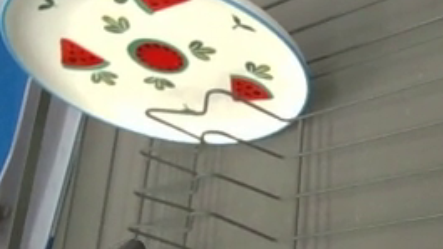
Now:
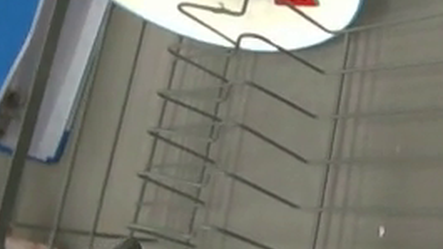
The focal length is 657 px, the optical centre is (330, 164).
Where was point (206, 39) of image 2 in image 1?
[174, 138]
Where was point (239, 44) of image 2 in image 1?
[204, 139]
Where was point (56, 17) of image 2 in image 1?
[34, 132]
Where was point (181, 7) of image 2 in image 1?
[149, 112]
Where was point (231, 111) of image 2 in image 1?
[203, 201]
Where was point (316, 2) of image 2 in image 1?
[270, 95]
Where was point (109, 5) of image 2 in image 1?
[83, 118]
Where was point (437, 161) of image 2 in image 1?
[391, 226]
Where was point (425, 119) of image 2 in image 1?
[377, 189]
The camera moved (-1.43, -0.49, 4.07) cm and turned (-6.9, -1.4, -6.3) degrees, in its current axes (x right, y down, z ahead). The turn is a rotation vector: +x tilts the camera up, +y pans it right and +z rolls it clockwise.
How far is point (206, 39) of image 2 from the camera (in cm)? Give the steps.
Match in image 1: (174, 138)
Lens distortion: small
Corrected for the turn = (174, 138) rotated by (6.9, 1.4, 6.3) degrees = (197, 42)
Parallax in x = 197 - 206 = -9 px, too small to triangulate
Depth by eye ≈ 49.1 cm
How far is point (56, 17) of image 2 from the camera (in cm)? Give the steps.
Match in image 1: (34, 132)
Lens distortion: small
Corrected for the turn = (34, 132) rotated by (6.9, 1.4, 6.3) degrees = (58, 21)
Parallax in y = 21 - 17 = 4 px, too small to triangulate
Depth by eye ≈ 59.7 cm
